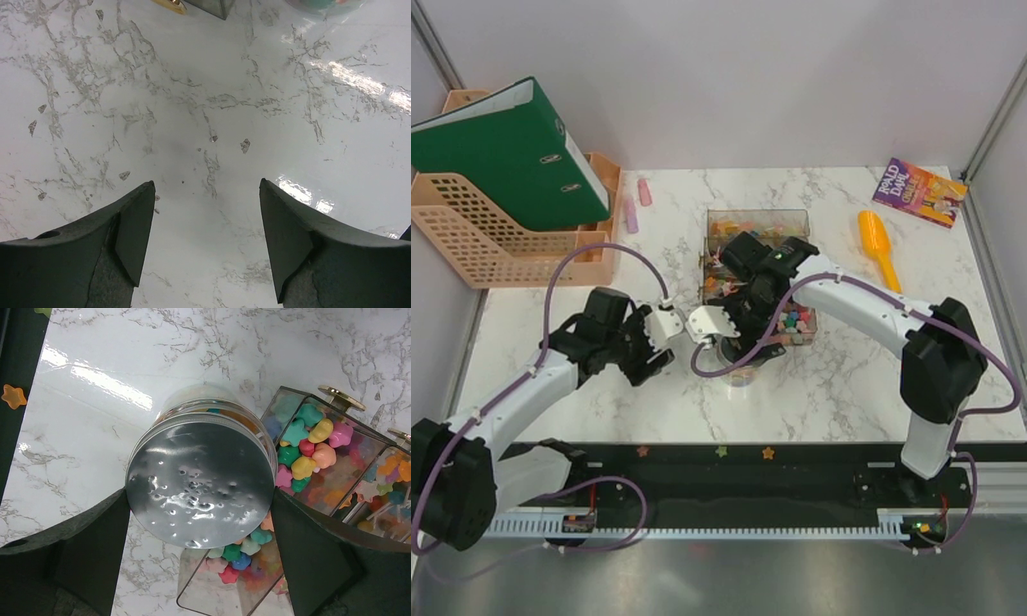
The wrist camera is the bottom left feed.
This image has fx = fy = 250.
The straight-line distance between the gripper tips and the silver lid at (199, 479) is 2.1 cm.
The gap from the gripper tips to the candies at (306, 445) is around 12.8 cm.
